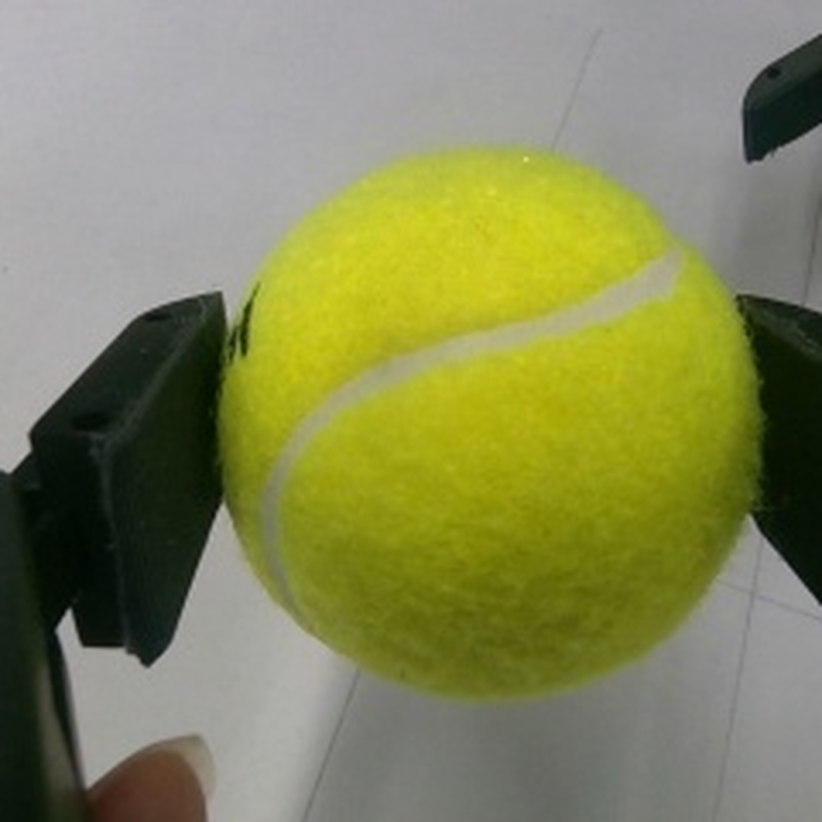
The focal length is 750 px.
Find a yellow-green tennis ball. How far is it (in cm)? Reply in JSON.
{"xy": [491, 416], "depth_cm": 7.7}
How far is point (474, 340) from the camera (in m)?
0.078
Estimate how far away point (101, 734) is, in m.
0.169
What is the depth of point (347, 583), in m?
0.082
